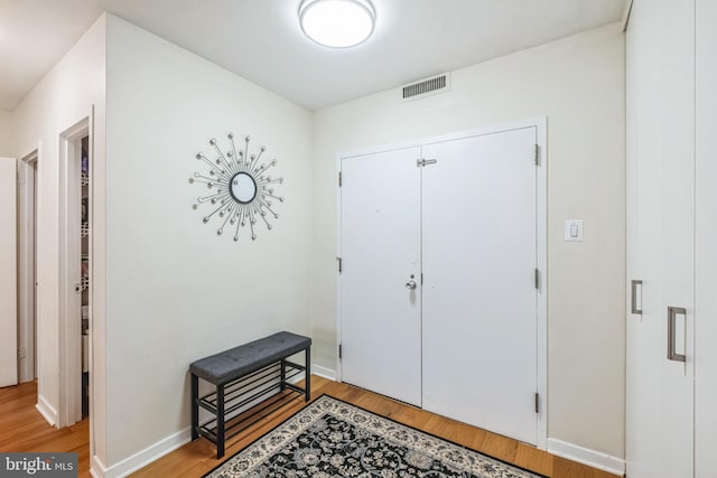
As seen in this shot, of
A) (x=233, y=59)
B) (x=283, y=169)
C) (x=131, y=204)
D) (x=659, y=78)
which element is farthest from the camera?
(x=283, y=169)

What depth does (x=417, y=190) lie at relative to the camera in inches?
93.8

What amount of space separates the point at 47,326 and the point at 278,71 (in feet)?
8.33

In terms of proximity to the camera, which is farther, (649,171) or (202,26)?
(202,26)

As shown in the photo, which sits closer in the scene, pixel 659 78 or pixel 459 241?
pixel 659 78

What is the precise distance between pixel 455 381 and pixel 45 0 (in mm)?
3263

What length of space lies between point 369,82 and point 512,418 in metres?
2.60

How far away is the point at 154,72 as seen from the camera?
73.0 inches

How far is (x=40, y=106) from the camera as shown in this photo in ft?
7.89

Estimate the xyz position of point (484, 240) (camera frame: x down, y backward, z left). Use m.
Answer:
(0.01, -2.11, -0.86)

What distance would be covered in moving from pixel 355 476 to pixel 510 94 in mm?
2495

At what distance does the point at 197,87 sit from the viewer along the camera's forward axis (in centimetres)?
208

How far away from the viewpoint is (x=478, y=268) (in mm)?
2129

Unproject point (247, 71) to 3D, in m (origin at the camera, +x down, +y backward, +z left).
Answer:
(-1.24, -2.29, 0.82)

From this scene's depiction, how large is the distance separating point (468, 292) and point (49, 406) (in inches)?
124

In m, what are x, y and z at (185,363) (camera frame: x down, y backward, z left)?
(0.80, -2.00, 1.12)

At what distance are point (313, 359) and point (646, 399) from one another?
96.0 inches

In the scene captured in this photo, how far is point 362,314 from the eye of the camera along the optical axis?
106 inches

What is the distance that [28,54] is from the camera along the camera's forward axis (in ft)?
6.73

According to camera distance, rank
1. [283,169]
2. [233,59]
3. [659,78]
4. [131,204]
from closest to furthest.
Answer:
[659,78] → [131,204] → [233,59] → [283,169]

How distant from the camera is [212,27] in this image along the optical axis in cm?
181

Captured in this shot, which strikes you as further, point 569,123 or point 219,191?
point 219,191

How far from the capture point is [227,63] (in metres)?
2.18
